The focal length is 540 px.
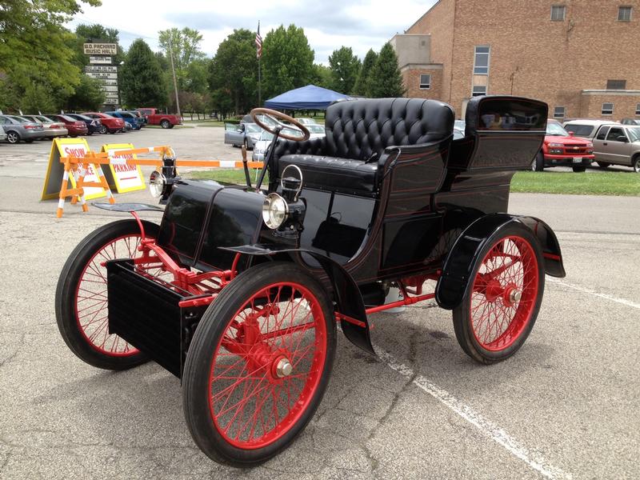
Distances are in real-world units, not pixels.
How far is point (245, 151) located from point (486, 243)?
64.5 inches

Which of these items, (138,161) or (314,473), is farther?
(138,161)

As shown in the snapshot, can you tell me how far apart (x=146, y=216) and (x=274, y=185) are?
4432 mm

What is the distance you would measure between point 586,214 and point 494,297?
5.98 m

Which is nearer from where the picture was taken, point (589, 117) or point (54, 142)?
point (54, 142)

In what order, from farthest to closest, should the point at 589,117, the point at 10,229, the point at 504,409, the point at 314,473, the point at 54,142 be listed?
the point at 589,117, the point at 54,142, the point at 10,229, the point at 504,409, the point at 314,473

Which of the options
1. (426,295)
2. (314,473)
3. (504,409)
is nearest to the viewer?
(314,473)

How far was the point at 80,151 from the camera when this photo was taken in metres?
9.28

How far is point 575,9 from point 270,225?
45635mm

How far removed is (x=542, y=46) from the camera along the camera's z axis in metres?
40.5

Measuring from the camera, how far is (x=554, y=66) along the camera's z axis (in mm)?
40719

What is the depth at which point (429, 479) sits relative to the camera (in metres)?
2.30

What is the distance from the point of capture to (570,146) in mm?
15172

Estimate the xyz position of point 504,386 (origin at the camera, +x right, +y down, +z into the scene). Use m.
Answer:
(1.08, 0.86, 3.14)

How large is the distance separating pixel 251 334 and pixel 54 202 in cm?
771

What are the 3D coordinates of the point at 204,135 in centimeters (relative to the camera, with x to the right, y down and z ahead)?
(-740, -669, 3438)

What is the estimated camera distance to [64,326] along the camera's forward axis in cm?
288

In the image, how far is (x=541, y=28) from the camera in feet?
132

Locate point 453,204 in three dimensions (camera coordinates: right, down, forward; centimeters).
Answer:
(86, -23, 346)

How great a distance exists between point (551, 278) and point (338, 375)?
121 inches

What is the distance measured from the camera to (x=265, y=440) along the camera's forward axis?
237cm

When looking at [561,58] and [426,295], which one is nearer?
[426,295]

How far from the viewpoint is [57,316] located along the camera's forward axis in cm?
291
